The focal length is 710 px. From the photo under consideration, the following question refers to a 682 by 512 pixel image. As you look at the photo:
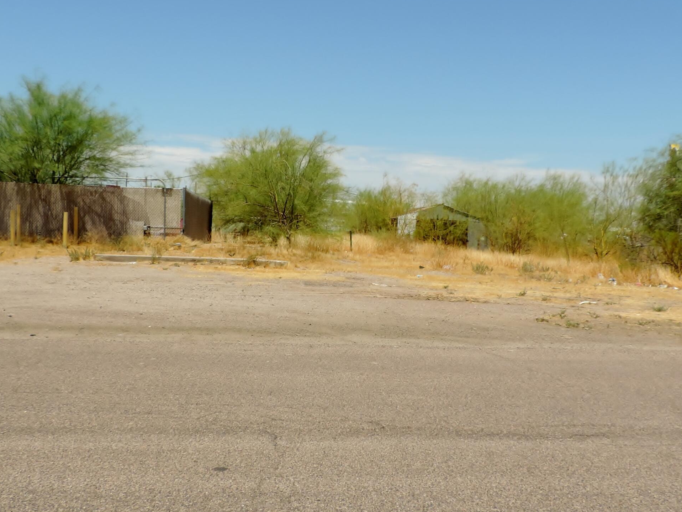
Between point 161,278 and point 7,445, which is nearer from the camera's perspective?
point 7,445

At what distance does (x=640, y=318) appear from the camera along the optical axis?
42.2 ft

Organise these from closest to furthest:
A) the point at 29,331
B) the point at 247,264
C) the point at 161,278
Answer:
1. the point at 29,331
2. the point at 161,278
3. the point at 247,264

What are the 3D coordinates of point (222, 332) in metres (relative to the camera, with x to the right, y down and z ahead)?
(-1.60, 1.03, 9.59)

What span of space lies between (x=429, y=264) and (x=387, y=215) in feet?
62.9

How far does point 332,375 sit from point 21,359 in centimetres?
314

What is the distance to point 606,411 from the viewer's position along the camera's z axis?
226 inches

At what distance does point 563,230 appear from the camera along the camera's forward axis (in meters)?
37.5

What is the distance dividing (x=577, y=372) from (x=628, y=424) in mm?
2040

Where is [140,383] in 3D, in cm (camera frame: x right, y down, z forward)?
(-176, 112, 622)

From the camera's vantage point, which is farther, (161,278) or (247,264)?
(247,264)

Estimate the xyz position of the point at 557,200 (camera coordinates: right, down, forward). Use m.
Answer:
(11.82, -3.01, 38.78)

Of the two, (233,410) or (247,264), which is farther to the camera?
(247,264)

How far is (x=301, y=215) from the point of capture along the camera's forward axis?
3378 cm

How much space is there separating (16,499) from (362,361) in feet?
14.7

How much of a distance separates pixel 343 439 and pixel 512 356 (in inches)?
158

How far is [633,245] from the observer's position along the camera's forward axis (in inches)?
974

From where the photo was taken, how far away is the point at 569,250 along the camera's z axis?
3345cm

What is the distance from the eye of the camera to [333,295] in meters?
15.1

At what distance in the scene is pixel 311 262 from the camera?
977 inches

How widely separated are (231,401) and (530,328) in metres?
6.60

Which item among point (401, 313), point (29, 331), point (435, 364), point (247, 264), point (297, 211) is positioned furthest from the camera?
point (297, 211)

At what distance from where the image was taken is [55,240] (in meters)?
27.8
